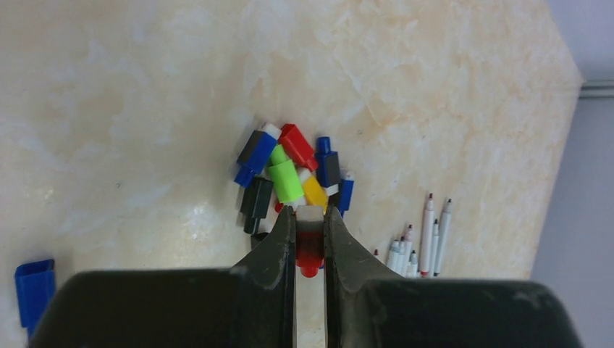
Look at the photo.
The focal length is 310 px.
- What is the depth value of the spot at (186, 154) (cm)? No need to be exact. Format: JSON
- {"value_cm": 17}
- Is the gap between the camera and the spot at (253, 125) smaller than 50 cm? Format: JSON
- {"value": true}
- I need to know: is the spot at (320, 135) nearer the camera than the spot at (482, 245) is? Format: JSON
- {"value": true}
